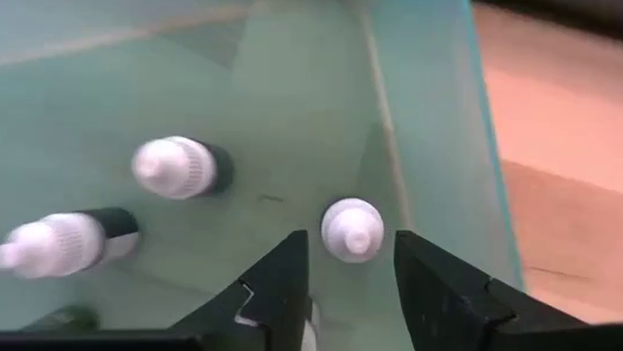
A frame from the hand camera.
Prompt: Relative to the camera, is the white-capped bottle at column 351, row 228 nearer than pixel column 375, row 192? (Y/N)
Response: Y.

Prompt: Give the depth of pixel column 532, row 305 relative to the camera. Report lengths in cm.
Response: 6.5 centimeters.

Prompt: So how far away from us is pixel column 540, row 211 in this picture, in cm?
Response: 13.9 centimeters.

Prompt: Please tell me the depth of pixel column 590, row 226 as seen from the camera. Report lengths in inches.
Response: 5.4 inches.

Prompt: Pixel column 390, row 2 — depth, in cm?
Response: 14.0 centimeters.

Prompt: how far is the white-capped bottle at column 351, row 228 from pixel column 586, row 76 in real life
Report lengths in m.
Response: 0.113 meters.

